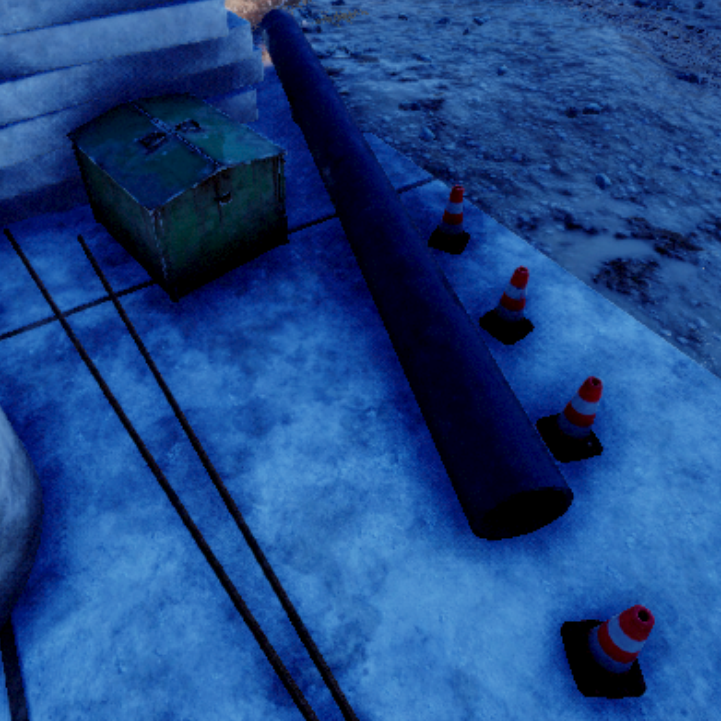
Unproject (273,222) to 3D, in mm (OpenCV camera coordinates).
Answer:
(-664, -1058, 4321)

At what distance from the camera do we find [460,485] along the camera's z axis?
3.02m

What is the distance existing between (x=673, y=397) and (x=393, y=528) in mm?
1892

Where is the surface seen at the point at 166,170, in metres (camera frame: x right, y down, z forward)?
(-1.28, -1.26, 3.63)

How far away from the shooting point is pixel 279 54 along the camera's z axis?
609 cm

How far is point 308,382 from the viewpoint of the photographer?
12.1 ft

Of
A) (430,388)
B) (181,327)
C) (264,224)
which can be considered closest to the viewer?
(430,388)

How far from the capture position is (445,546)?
3.12m

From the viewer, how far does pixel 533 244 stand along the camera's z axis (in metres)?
4.72

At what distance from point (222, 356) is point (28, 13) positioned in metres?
2.80

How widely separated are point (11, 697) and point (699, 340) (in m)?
4.25

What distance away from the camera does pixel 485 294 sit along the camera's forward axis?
169 inches

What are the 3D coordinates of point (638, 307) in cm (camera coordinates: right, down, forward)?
(187, -40, 430)

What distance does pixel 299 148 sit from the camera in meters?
5.50

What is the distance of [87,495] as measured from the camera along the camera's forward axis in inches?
123

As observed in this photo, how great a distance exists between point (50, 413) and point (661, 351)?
12.5 feet

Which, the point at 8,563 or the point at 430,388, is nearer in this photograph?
the point at 8,563

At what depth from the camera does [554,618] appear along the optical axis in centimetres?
296

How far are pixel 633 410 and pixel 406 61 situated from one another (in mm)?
5018

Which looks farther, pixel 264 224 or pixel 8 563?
pixel 264 224

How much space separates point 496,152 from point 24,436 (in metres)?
4.67

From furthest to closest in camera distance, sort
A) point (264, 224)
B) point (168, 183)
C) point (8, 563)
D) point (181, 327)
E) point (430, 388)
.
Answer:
point (264, 224)
point (181, 327)
point (168, 183)
point (430, 388)
point (8, 563)

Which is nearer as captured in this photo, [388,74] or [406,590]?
[406,590]
